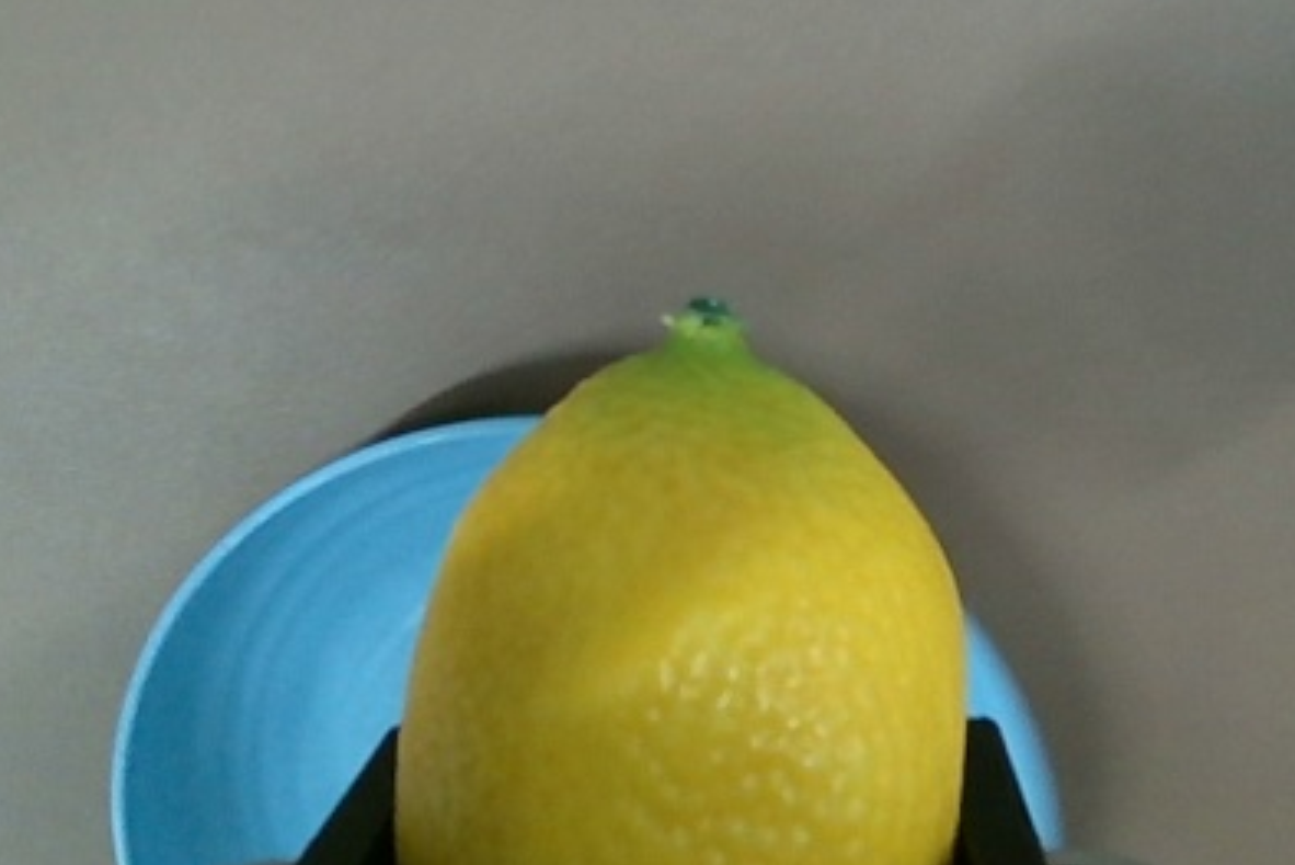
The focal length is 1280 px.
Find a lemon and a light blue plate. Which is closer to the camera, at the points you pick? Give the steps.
Lemon: at (678, 751), depth: about 11.0 cm
Light blue plate: at (267, 679), depth: about 27.4 cm
Comparison: 11.0 < 27.4
Closer: lemon
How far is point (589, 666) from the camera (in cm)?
11.3
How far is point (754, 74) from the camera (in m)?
0.249
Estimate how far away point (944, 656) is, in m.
0.129
